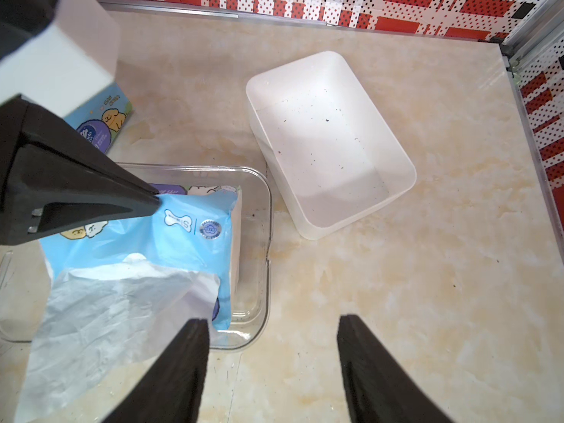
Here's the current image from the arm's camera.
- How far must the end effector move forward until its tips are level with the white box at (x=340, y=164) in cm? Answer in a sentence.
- The forward offset of the white box at (x=340, y=164) from the gripper's fingertips along the approach axis is 24.2 cm.
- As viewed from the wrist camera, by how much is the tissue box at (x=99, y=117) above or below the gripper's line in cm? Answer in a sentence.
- Seen from the wrist camera, the tissue box at (x=99, y=117) sits off the gripper axis vertically, at 2.9 cm up.
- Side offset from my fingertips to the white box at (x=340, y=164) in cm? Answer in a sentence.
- Lining my fingers up with the white box at (x=340, y=164) takes a sideways move of 8.6 cm to the right.
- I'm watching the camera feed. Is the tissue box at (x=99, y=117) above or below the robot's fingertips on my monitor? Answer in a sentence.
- The tissue box at (x=99, y=117) appears above the robot's fingertips in the shot.
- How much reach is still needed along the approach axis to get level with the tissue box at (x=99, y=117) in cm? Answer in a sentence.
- For the fingertips to be even with the tissue box at (x=99, y=117), the arm must advance 23.3 cm.
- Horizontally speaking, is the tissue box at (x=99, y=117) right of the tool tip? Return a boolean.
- False
